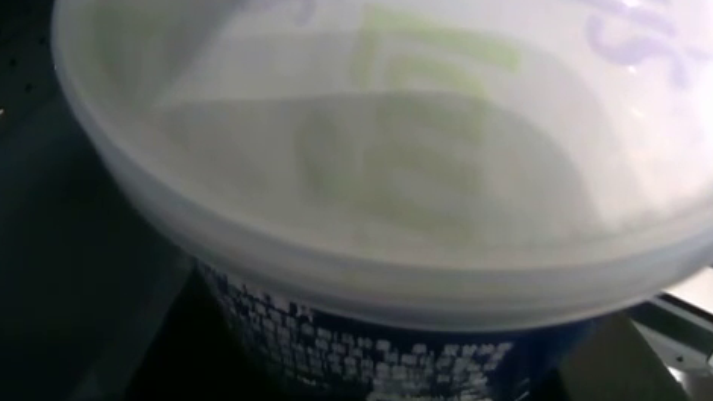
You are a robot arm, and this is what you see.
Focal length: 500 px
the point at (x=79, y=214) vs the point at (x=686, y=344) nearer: the point at (x=79, y=214)
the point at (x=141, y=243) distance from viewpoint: 29.5 centimetres
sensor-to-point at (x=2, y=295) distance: 27.1 centimetres
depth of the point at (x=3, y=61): 30.5 centimetres
